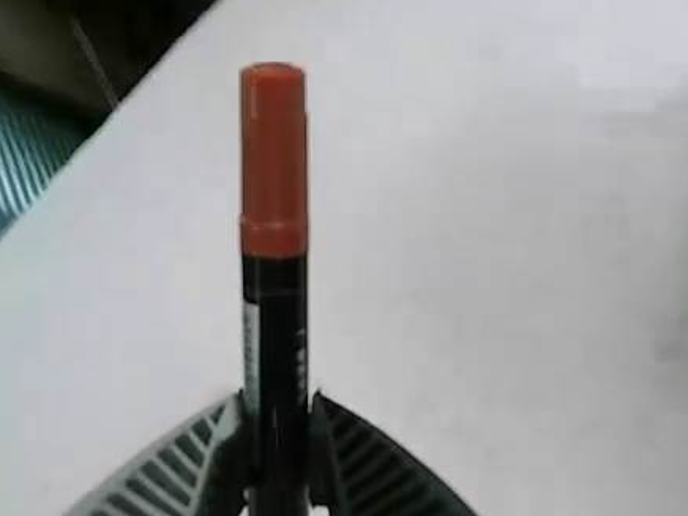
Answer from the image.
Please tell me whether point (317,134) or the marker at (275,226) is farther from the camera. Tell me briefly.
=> Point (317,134) sits farther back.
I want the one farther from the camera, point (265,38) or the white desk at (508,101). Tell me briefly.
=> Point (265,38) is more distant.
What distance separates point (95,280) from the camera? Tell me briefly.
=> Roughly 47.3 cm.
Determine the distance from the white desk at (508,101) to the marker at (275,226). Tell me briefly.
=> I'd say 26.8 cm.
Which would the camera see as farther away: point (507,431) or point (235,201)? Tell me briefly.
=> Point (235,201) is more distant.
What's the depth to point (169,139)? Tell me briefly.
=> Around 46.4 cm.
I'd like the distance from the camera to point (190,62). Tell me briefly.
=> I'd estimate 46.8 cm.
